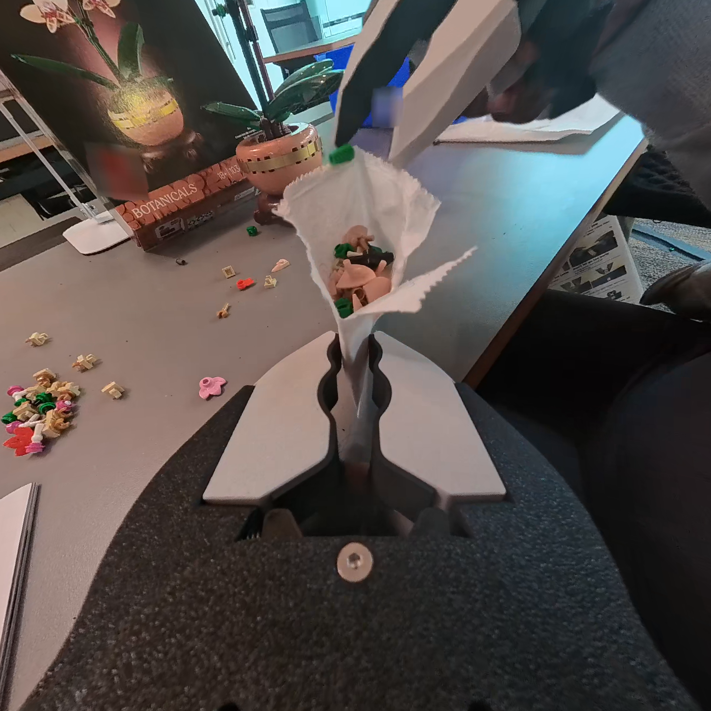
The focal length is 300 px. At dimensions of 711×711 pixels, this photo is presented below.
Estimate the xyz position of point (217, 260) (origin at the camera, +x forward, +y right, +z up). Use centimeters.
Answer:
(29.3, -13.6, 9.4)

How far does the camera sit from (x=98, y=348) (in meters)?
0.228

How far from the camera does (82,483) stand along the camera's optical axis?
15.0 cm

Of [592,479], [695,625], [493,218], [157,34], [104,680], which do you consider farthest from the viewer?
[157,34]

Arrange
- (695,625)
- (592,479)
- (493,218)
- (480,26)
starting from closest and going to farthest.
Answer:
(480,26)
(695,625)
(592,479)
(493,218)

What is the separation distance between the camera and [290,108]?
0.241 meters

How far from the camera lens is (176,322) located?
23.2cm

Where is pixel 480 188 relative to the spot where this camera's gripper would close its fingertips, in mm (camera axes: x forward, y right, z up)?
(143, 120, 152)

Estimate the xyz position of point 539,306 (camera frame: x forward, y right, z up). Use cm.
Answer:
(31.3, 19.3, 5.2)

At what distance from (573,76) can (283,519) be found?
0.224 m

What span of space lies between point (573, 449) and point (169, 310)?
1.108 feet

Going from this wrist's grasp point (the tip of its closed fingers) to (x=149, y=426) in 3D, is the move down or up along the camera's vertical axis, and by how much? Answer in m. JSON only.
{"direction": "down", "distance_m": 0.048}

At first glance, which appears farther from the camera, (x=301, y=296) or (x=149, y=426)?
(x=301, y=296)

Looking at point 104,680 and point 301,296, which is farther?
point 301,296

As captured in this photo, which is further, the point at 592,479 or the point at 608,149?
the point at 608,149

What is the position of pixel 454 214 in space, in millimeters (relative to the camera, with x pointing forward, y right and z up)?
(263, 87, 125)

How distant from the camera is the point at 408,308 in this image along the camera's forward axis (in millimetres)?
89

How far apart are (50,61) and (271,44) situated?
335.3 centimetres

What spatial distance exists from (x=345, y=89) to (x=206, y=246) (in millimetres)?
242

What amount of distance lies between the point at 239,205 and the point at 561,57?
0.354 meters

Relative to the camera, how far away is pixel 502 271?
0.198m

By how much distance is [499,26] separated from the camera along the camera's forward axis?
97 mm

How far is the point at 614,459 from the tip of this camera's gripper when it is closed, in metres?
0.197

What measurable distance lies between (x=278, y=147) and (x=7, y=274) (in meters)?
0.405

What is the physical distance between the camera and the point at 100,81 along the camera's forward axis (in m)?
0.270

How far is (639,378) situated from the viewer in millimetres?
236

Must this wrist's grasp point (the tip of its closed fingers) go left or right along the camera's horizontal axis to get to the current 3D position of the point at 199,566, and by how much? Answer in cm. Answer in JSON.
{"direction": "left", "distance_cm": 2.6}
